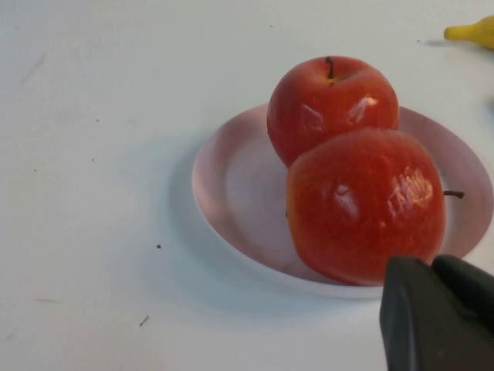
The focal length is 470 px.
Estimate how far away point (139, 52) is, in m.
0.466
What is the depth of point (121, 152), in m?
0.349
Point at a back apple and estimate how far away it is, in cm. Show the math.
Position in the image: (328, 97)
Edge pixels: (267, 124), (387, 82)
Apparent size = √((387 - 267)² + (124 - 82)²) = 127 px
Real size ≈ 7.6 cm
Distance = focal length × real size / apparent size = 470 × 7.6 / 127 = 28.1 cm
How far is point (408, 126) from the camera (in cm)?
34.1
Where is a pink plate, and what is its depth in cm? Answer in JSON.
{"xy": [239, 174], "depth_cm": 32.5}
